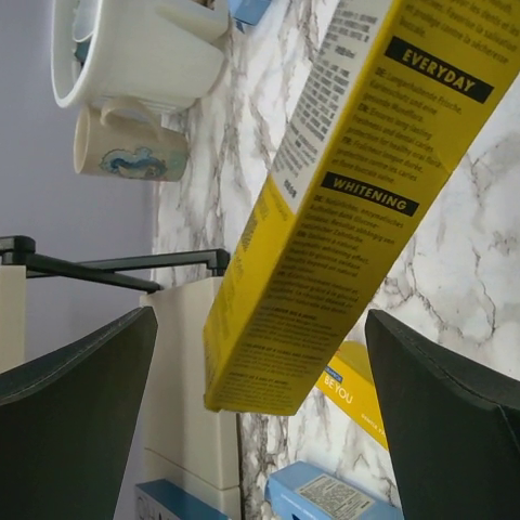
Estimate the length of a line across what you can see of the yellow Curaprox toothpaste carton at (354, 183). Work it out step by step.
True span ~ 4.2 cm
Opposite edges: (283, 138), (417, 224)
Span in pixels = sqrt((417 - 283)**2 + (224 - 138)**2) = 159 px
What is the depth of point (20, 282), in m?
0.364
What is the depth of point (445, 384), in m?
0.081
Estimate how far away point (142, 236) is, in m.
0.731
